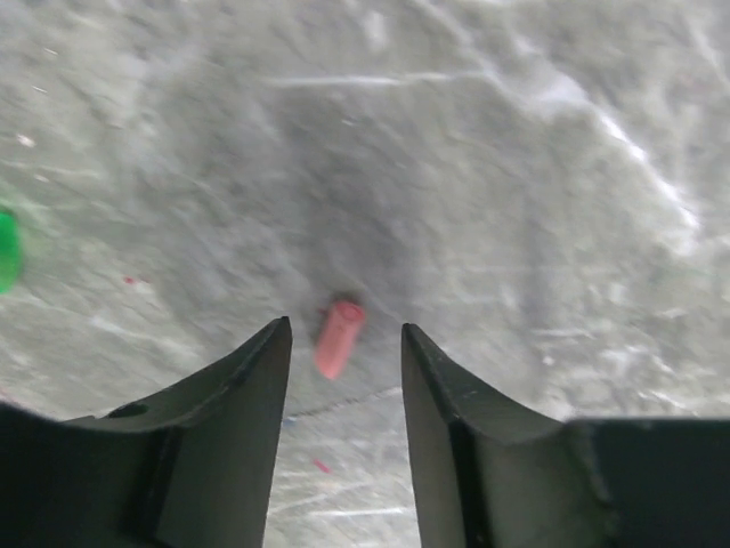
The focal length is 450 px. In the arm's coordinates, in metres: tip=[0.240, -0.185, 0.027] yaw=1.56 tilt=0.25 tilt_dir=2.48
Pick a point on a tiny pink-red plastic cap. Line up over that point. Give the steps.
Tiny pink-red plastic cap: pixel (346, 319)
Spot straight below the gripper: (339, 291)
Gap right in the picture ≈ 0.001 m
Gap up in the picture ≈ -0.012 m
Picture right, in the arm's axes = (cos(yaw), sin(yaw)) = (cos(1.56), sin(1.56)) = (0.011, 1.000)
Picture up, in the arm's axes = (-sin(yaw), cos(yaw)) = (-1.000, 0.011)
Move = gap right × picture right + gap up × picture up = 0.001 × (0.011, 1.000) + (-0.012) × (-1.000, 0.011) = (0.012, 0.001) m
Target = tip + move = (0.240, -0.185) + (0.012, 0.001) = (0.252, -0.184) m
Length of the move = √(0.012² + 0.001²) = 0.012 m
Lined up before the move (within 0.02 m)? 0.012 < 0.02, so yes
